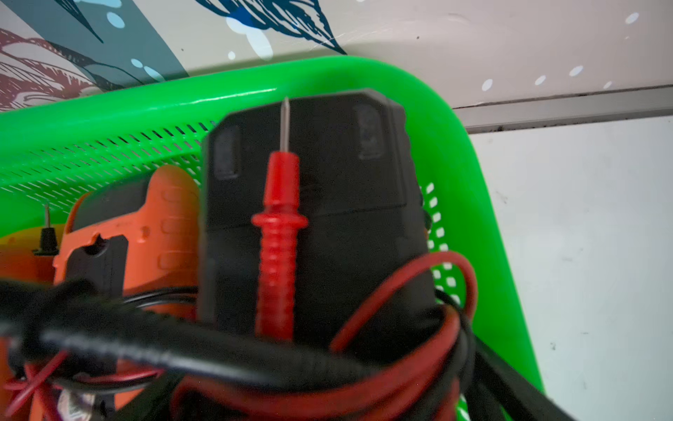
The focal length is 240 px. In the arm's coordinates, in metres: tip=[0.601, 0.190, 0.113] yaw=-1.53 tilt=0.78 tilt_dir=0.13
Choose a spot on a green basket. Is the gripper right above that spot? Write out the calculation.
Green basket: at (73, 145)
Going straight down, the gripper lands at: (348, 318)
Error right in the picture: about -0.167 m
Error up in the picture: about 0.097 m
Picture right, in the arm's axes = (cos(yaw), sin(yaw)) = (cos(-1.53), sin(-1.53)) = (0.041, -0.999)
Picture up, in the arm's axes = (-sin(yaw), cos(yaw)) = (0.999, 0.041)
Move = error right * picture right + error up * picture up = -0.167 * (0.041, -0.999) + 0.097 * (0.999, 0.041) = (0.090, 0.171) m
Target = tip + move = (0.601, 0.190) + (0.090, 0.171) = (0.691, 0.361) m
Length of the move = sqrt(0.090^2 + 0.171^2) = 0.193 m
Lined up (within 0.02 m)? 0.193 >= 0.02, so no
